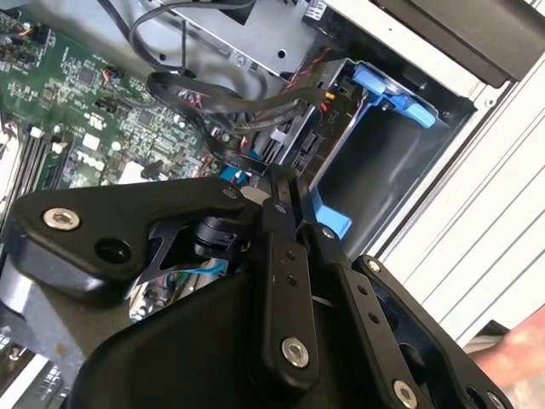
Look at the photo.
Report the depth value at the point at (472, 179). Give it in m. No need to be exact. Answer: 0.35 m.
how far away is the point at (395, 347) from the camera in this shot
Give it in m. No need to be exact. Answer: 0.08 m.
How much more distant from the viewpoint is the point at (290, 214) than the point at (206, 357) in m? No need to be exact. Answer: 0.06 m.
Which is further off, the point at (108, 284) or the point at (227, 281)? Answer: The point at (227, 281).
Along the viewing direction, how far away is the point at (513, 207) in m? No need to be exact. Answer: 0.36 m.
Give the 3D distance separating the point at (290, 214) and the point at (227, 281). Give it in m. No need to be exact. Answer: 0.04 m.
